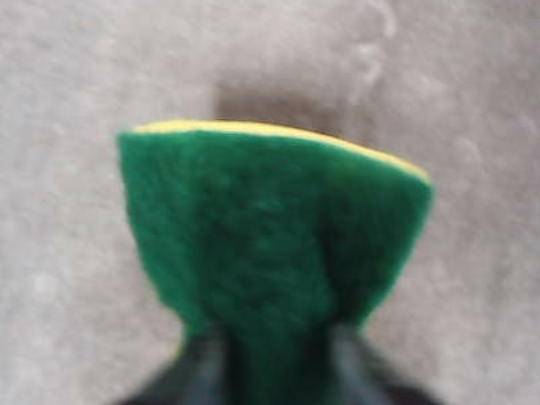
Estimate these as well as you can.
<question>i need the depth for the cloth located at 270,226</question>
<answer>I'd say 5.2 inches.</answer>
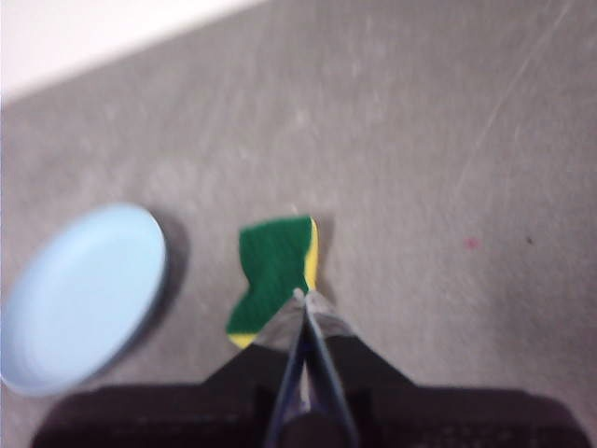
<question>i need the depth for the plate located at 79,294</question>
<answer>I'd say 17.3 inches.</answer>
